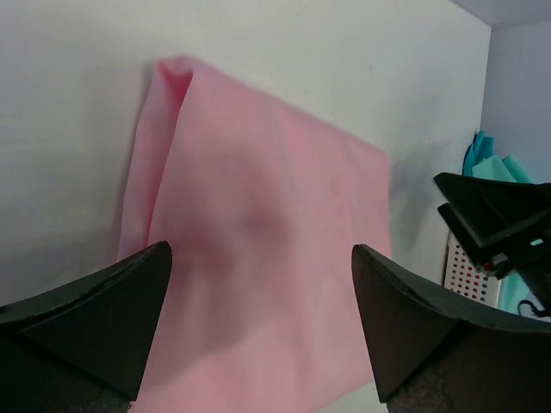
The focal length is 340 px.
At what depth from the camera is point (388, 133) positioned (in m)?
0.35

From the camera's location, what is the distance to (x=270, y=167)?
20.7cm

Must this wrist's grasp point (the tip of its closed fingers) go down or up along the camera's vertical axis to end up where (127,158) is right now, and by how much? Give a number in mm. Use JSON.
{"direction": "up", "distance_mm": 40}

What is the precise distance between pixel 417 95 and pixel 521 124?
385 mm

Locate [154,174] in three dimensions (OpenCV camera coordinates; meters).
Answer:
(-0.055, -0.017, 0.157)

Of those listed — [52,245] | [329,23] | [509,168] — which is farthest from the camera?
[509,168]

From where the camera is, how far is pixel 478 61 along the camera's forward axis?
0.55 metres

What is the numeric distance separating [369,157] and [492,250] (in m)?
0.15

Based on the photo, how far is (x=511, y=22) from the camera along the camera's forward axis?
561mm

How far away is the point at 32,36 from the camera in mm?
119

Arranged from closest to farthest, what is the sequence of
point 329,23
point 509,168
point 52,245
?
point 52,245 → point 329,23 → point 509,168

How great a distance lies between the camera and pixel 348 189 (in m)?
0.28

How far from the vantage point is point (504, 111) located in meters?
0.64

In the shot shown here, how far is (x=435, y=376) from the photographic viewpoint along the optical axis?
0.237 feet

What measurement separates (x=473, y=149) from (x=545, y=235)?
0.36 metres

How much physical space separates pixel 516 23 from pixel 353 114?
1.651 feet

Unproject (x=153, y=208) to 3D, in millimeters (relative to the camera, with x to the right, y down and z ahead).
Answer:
(-56, -1, 158)

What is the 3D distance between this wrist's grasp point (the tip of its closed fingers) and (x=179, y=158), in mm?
59

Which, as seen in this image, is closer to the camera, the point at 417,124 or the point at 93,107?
the point at 93,107

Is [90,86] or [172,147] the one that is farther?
[172,147]

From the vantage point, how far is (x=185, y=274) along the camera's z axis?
174 millimetres

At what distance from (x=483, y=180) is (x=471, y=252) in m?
0.10

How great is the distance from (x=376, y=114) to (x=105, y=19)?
249 millimetres

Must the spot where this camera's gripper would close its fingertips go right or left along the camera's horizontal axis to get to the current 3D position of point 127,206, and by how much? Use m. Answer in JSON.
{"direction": "left", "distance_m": 0.061}

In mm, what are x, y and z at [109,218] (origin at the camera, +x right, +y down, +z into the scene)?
(-73, 4, 150)

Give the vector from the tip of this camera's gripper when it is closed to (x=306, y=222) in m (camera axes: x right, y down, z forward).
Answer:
(0.027, -0.009, 0.087)
